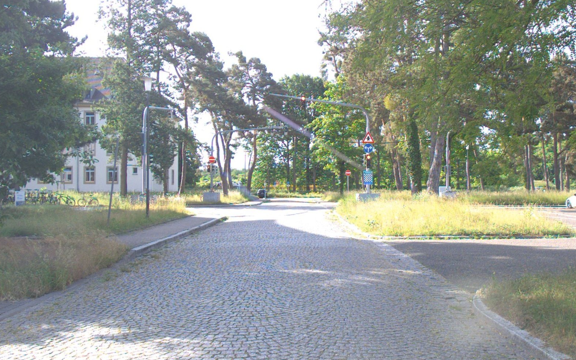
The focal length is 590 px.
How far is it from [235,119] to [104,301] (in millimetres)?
51744

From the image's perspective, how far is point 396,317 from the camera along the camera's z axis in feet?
23.1

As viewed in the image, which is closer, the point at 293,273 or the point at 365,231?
the point at 293,273

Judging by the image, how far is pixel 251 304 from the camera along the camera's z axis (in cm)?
776

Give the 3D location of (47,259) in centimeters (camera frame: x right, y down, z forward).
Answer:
(-403, 128, 1005)

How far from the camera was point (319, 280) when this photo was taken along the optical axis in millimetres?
9814

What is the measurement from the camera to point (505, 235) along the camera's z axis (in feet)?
60.0

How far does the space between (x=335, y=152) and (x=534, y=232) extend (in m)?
50.2

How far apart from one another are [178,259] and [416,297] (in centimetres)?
610

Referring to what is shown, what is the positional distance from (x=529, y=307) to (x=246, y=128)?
51.8 m

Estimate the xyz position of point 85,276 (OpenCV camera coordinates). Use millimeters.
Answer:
(-3643, 1655, 10762)

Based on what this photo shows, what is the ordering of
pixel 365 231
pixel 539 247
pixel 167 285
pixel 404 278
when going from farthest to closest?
pixel 365 231
pixel 539 247
pixel 404 278
pixel 167 285

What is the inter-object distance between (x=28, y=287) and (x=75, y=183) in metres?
73.2

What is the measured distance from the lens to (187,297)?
329 inches

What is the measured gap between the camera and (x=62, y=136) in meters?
13.4

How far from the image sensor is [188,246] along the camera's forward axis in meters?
16.1

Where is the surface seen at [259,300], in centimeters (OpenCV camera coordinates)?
(-39, 157, 805)

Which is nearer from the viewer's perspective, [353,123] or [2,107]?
[2,107]

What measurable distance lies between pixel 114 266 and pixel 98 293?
305cm

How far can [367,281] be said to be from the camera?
975 centimetres

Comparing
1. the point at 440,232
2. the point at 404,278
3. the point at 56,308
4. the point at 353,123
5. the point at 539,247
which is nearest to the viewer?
the point at 56,308

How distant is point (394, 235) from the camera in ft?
61.8
